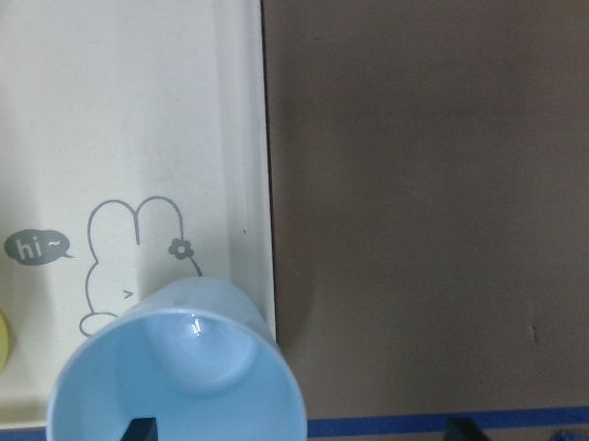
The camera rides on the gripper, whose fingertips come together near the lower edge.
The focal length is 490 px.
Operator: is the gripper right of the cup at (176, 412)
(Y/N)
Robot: Y
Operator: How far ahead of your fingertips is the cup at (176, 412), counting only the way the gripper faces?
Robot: 0.045 m
